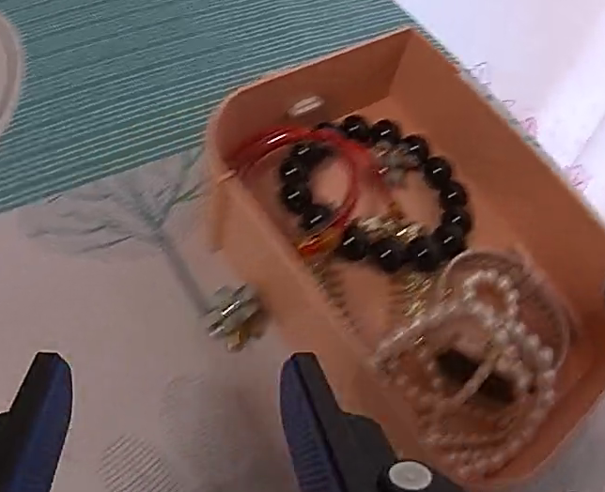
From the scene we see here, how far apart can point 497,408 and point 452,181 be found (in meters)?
0.105

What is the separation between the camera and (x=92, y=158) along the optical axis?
0.249 metres

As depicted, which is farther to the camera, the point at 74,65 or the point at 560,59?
the point at 560,59

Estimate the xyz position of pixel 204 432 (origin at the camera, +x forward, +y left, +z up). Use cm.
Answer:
(19.8, 3.3, -6.7)

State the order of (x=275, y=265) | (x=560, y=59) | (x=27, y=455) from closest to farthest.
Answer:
1. (x=27, y=455)
2. (x=275, y=265)
3. (x=560, y=59)

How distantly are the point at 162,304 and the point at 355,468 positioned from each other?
148 millimetres

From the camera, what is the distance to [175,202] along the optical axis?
9.66 inches

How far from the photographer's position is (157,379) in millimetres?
204

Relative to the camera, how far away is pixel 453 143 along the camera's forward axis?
277 mm

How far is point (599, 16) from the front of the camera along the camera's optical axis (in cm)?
36.9

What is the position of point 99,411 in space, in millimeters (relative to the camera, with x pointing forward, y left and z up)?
(193, 71, -61)

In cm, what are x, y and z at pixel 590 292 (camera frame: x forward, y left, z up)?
(24.1, -13.3, -2.2)

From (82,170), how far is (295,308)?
0.120 meters

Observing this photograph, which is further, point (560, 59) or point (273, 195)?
point (560, 59)

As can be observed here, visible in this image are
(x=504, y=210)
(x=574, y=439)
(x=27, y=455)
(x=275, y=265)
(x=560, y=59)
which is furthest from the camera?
(x=560, y=59)

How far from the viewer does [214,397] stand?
0.205m

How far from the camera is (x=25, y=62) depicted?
27.3 cm

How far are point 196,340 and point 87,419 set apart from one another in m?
0.051

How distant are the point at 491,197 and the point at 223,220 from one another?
0.446 feet

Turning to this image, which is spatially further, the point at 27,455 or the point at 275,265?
the point at 275,265

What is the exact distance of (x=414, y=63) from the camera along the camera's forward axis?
27.5cm

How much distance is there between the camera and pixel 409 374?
21.4 cm

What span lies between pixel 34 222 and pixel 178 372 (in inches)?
3.58
